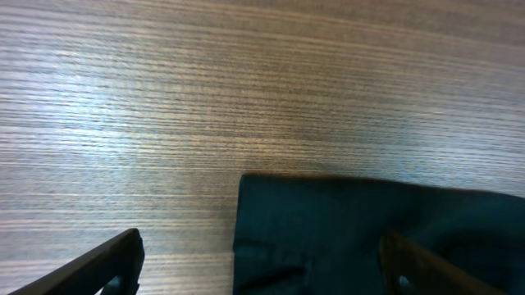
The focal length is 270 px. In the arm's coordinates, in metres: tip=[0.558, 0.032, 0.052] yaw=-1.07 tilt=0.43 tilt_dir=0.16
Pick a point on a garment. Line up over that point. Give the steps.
Garment: at (314, 221)
Spot straight below the gripper: (245, 200)
Gap right in the image ≈ 0.043 m
Gap up in the image ≈ -0.015 m
Image right, in the arm's axes = (cos(yaw), sin(yaw)) = (cos(-1.07), sin(-1.07)) = (0.480, -0.877)
Image up, in the arm's axes = (-sin(yaw), cos(yaw)) = (0.877, 0.480)
Move = gap right × image right + gap up × image up = 0.043 × (0.480, -0.877) + (-0.015) × (0.877, 0.480) = (0.007, -0.045) m
Goal = tip + move = (0.558, 0.032) + (0.007, -0.045) = (0.565, -0.013) m
Length of the move = √(0.007² + (-0.045)²) = 0.046 m
Lined up already (within 0.02 m)? 0.046 ≥ 0.02, so no
